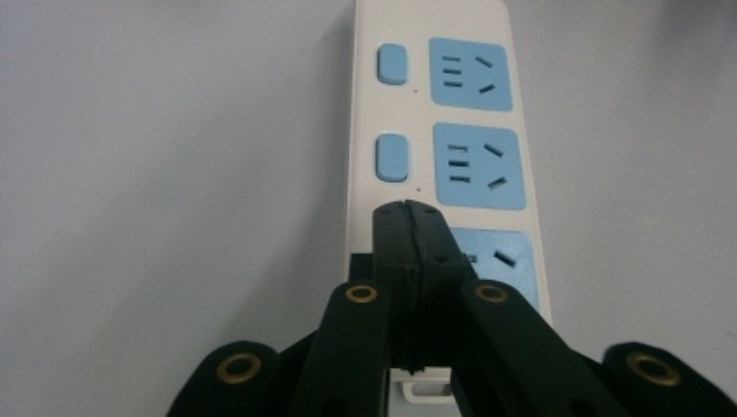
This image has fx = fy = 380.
what depth is pixel (534, 357) at
Measure in centimeters. Just the number.
5.5
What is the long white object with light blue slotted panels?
It is a power strip.
Please estimate how far the white power strip at (365, 113) lies from pixel (534, 357). Measure in centimeters. Just the number.
10.8
How far is the white power strip at (365, 113) from where the picture was taken in centimeters? Just the number.
14.3
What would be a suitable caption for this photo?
A black robotic gripper is poised over a white power strip with blue sockets.
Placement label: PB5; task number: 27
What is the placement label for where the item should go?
PB5
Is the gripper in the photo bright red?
No, it's black.
